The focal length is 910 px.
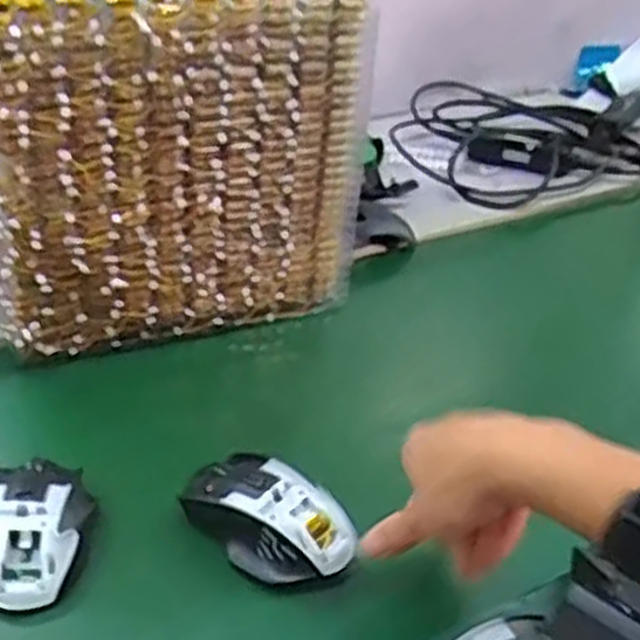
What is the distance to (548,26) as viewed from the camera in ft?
4.656

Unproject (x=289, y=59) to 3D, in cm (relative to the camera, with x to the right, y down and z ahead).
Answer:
(-2.4, -19.1, 70.2)

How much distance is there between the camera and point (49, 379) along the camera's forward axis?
70.6 cm

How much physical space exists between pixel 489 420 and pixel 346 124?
0.365 metres

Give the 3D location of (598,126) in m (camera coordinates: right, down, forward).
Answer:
(0.351, -0.241, 1.233)

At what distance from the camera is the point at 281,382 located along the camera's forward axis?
78.8 centimetres

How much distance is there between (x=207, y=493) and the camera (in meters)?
0.566

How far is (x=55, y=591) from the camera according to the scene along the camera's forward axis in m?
0.510

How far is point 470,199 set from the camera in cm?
107.8

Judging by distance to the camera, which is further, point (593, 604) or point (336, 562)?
point (336, 562)

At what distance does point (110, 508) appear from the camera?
0.590 m

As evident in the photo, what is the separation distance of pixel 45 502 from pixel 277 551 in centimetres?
14.5

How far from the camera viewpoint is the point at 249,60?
683mm

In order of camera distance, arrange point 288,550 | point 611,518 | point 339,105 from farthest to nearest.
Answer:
point 339,105
point 288,550
point 611,518

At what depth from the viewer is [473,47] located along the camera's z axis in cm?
137.2

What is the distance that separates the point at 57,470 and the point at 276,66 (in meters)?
0.338

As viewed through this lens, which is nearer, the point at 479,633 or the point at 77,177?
the point at 479,633

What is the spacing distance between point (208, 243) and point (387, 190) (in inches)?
14.79

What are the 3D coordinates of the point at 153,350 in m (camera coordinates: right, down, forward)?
(-0.137, 0.025, 0.744)

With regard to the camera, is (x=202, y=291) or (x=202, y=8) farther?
(x=202, y=291)

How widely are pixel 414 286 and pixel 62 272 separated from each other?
750mm

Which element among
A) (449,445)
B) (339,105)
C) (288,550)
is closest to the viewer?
(449,445)

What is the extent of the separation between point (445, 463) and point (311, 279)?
380 millimetres
